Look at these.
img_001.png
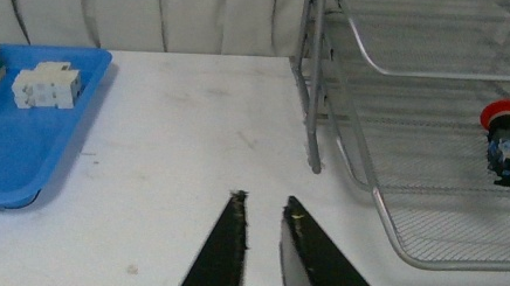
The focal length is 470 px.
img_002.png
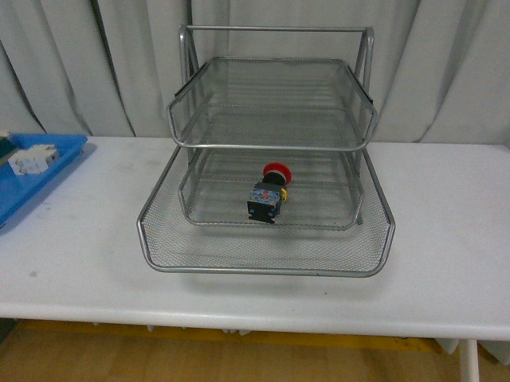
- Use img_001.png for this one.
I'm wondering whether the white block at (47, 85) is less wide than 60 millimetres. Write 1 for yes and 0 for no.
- 0
